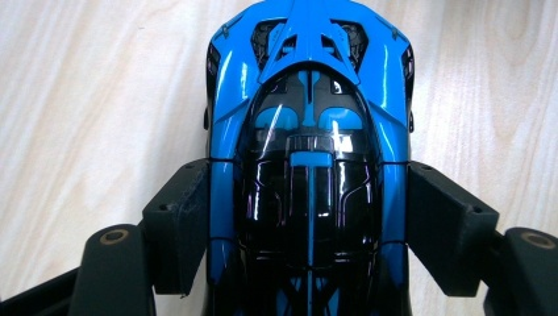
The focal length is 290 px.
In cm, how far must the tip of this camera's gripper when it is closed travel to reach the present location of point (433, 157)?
6.4

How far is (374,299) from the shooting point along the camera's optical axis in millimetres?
74

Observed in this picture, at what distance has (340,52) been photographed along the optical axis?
0.083 meters

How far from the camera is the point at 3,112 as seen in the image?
0.145 m

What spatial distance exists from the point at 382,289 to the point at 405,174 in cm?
3.2

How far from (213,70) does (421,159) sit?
0.100 m

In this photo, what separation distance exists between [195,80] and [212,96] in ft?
0.212

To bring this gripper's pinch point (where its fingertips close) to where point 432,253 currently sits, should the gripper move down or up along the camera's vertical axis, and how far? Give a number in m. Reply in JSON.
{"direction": "down", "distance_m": 0.017}

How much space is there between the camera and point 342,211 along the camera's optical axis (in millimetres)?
73

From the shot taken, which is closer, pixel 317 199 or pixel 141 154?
pixel 317 199

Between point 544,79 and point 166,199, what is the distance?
0.170 m

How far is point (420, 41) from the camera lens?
139mm

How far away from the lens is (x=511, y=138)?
0.129 metres

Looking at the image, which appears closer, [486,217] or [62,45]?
[486,217]

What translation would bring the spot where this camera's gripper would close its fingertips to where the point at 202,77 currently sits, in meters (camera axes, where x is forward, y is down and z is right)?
(0.029, -0.048, -0.048)

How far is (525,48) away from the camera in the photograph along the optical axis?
135 millimetres

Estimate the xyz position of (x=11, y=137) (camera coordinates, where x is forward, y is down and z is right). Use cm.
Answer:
(14.3, -1.0, -13.5)

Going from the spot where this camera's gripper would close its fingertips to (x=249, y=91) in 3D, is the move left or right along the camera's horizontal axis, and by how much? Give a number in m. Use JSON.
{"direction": "left", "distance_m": 0.018}

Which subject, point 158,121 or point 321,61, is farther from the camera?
point 158,121

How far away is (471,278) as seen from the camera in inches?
2.55

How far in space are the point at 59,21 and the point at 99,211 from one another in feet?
0.341

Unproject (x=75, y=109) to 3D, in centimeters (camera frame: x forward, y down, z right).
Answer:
(14.3, -2.4, -10.3)

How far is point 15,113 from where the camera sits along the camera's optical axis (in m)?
0.144

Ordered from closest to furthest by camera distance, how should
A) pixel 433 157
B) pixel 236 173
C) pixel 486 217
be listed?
pixel 486 217, pixel 236 173, pixel 433 157

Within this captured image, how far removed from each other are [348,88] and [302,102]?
1.4 centimetres

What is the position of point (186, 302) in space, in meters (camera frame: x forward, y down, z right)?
(0.121, 0.061, -0.040)

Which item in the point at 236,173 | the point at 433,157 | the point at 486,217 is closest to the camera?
the point at 486,217
